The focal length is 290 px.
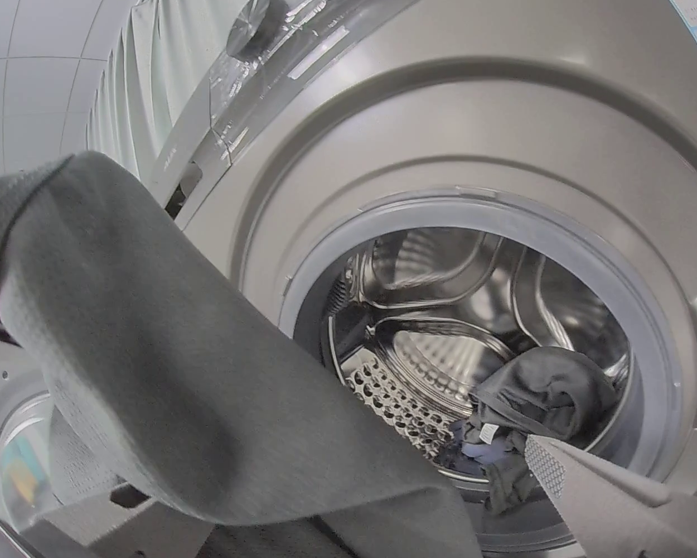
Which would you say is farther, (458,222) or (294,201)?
(294,201)

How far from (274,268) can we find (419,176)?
0.504 feet

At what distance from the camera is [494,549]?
186 mm

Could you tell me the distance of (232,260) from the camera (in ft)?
0.92

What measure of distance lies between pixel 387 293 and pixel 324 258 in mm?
350

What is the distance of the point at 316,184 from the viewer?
0.21 m

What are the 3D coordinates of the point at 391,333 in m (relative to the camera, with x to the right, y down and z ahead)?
(0.085, 0.109, 0.567)

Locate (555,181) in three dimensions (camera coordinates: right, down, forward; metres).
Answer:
(0.104, -0.052, 0.122)

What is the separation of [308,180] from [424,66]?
112 millimetres

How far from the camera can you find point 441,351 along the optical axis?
0.50 metres

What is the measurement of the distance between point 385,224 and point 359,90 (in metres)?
0.09

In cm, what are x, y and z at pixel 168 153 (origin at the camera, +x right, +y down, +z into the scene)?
(-22.2, -15.3, 31.4)

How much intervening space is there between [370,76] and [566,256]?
15.0 cm

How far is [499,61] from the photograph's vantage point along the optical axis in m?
0.12

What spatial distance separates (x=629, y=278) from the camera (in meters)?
0.10

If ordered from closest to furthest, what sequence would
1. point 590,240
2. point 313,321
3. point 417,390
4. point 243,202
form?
point 590,240 < point 243,202 < point 313,321 < point 417,390

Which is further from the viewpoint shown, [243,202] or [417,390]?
[417,390]

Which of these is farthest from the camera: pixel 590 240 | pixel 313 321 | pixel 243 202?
pixel 313 321

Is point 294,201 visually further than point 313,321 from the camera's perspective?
No

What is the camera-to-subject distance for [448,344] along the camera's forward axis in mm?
488

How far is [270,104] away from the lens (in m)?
0.20

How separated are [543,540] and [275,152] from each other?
39.5cm

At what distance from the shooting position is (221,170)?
0.25m
